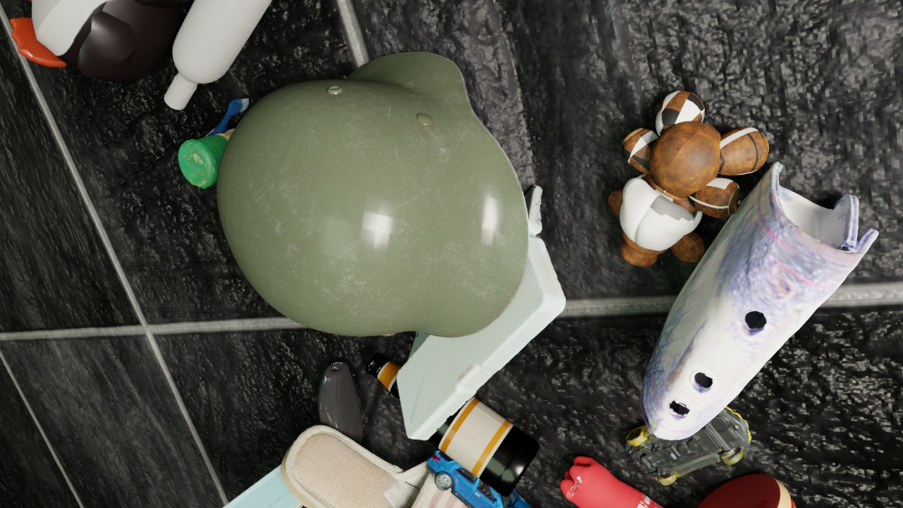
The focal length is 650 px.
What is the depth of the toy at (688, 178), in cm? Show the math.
Endpoints: (704, 109), (620, 253)
Physical size ≈ 11.2 cm
Apparent size = √((704 - 620)² + (253 - 109)²) = 167 px
Distance = focal length × physical size / apparent size = 650 × 11.2 / 167 = 43.6 cm
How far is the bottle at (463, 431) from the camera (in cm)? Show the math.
Endpoints: (368, 361), (524, 472)
Physical size ≈ 18.4 cm
Apparent size = √((524 - 368)² + (472 - 361)²) = 191 px
Distance = focal length × physical size / apparent size = 650 × 18.4 / 191 = 62.6 cm
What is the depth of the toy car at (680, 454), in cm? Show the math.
Endpoints: (632, 459), (751, 434)
Physical size ≈ 9.7 cm
Apparent size = √((751 - 632)² + (459 - 434)²) = 122 px
Distance = focal length × physical size / apparent size = 650 × 9.7 / 122 = 51.7 cm
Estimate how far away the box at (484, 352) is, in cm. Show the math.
Endpoints: (540, 187), (409, 438)
Physical size ≈ 22.6 cm
Apparent size = √((540 - 409)² + (438 - 187)²) = 283 px
Distance = focal length × physical size / apparent size = 650 × 22.6 / 283 = 51.9 cm
